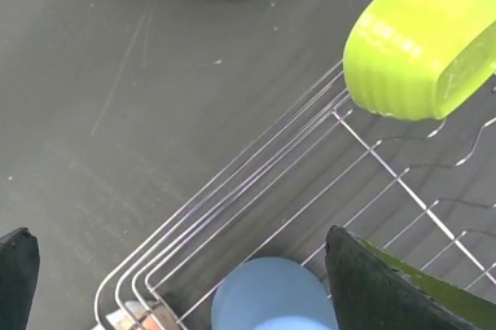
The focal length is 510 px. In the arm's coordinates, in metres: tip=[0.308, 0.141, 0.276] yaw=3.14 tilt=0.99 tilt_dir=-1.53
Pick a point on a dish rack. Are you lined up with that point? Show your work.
Dish rack: at (488, 197)
Going straight down, the gripper lands at: (204, 233)
Error right in the picture ≈ 0.220 m
Error up in the picture ≈ 0.028 m
Picture right, in the arm's axes = (cos(yaw), sin(yaw)) = (cos(3.14), sin(3.14)) = (-1.000, 0.002)
Picture up, in the arm's axes = (-sin(yaw), cos(yaw)) = (-0.002, -1.000)
Move = error right × picture right + error up × picture up = 0.220 × (-1.000, 0.002) + 0.028 × (-0.002, -1.000) = (-0.220, -0.028) m
New position = tip + move = (0.308, 0.141) + (-0.220, -0.028) = (0.088, 0.113) m
Length of the move = √((-0.220)² + (-0.028)²) = 0.222 m
Lined up (within 0.02 m)? 0.222 ≥ 0.02, so no
